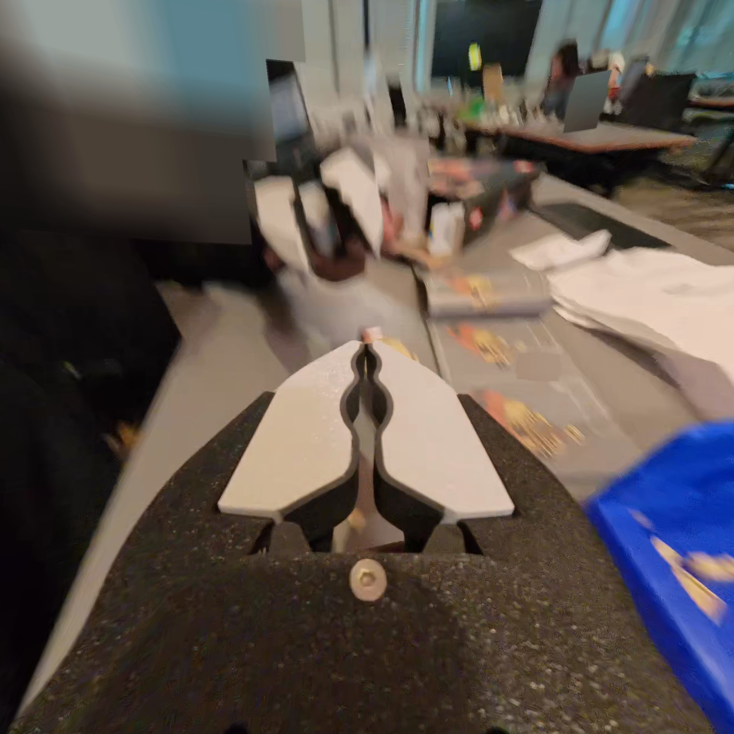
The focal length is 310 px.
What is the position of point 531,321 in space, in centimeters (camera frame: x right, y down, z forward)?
(17.8, -4.9, 33.4)

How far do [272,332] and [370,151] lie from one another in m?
0.20

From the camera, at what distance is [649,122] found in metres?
2.41

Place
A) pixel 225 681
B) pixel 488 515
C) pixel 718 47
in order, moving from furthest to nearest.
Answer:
1. pixel 718 47
2. pixel 488 515
3. pixel 225 681

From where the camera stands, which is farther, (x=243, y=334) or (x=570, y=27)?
(x=570, y=27)

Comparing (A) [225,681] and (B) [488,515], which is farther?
(B) [488,515]

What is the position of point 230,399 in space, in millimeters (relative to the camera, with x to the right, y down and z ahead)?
(-118, 28, 267)

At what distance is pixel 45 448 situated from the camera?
198 millimetres

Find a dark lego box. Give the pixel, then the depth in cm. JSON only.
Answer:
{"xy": [489, 189], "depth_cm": 46.1}

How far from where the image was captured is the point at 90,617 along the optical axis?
49mm

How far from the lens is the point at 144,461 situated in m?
0.22

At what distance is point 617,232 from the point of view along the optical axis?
1.699 feet

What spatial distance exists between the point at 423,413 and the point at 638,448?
0.23 m

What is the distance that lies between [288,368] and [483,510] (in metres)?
0.25

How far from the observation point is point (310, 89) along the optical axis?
4649mm

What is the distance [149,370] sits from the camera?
0.29 m

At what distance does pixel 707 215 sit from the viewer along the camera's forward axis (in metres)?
2.85

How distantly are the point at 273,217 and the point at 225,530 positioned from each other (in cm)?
18.1
